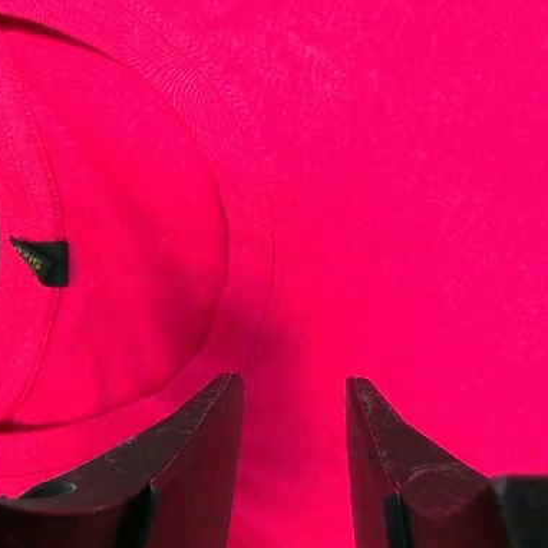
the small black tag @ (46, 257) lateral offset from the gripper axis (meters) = 0.088 to the left
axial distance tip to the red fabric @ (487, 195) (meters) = 0.086
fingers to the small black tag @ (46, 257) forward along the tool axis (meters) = 0.061
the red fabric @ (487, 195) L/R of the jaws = right
